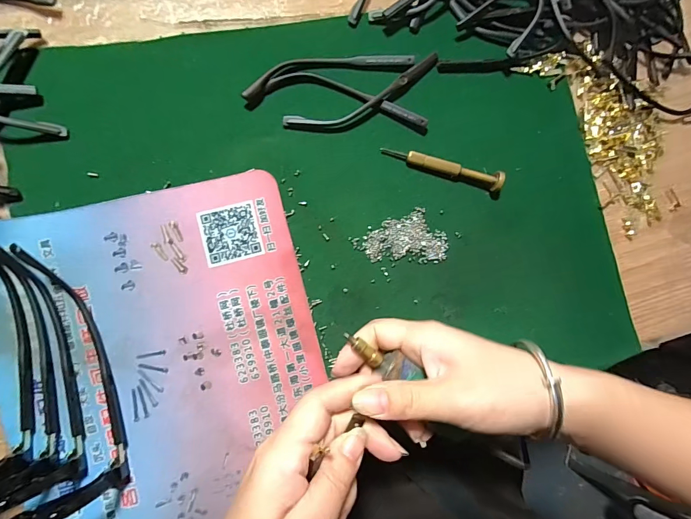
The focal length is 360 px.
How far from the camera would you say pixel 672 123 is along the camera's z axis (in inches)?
12.23

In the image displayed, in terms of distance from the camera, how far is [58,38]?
248 mm

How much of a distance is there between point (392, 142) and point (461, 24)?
108 millimetres

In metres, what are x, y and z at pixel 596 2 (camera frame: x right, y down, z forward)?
(0.203, -0.208, 0.291)

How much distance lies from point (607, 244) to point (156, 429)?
1.202 feet

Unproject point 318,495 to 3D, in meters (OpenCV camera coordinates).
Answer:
(-0.013, 0.114, 0.174)

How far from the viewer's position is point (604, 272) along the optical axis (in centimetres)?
29.5

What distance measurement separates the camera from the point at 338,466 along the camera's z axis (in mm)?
185

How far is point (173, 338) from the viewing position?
0.240m

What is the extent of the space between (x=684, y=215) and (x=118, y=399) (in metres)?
0.461

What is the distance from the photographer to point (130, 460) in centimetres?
22.9

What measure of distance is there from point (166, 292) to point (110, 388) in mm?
67

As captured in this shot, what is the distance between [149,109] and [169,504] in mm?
263

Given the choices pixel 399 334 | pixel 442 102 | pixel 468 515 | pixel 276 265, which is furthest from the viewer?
pixel 468 515

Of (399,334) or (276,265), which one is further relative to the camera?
(276,265)

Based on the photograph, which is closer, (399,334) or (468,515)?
(399,334)

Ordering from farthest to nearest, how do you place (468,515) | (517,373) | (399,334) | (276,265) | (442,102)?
(468,515)
(442,102)
(276,265)
(399,334)
(517,373)

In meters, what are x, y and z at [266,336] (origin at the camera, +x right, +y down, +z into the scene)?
(-0.055, 0.053, 0.249)

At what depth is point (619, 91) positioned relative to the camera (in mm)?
299

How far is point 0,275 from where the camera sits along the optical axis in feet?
0.720

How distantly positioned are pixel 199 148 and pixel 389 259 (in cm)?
15.8

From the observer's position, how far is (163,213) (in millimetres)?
246

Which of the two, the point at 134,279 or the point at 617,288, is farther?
the point at 617,288
